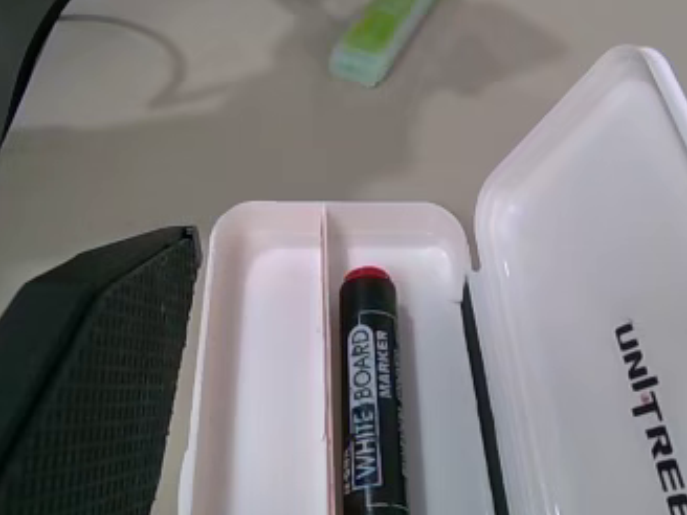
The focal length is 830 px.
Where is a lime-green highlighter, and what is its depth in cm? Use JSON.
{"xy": [378, 36], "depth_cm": 37.9}
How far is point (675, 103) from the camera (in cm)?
21.7
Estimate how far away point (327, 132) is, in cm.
34.3
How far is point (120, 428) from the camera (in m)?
0.075
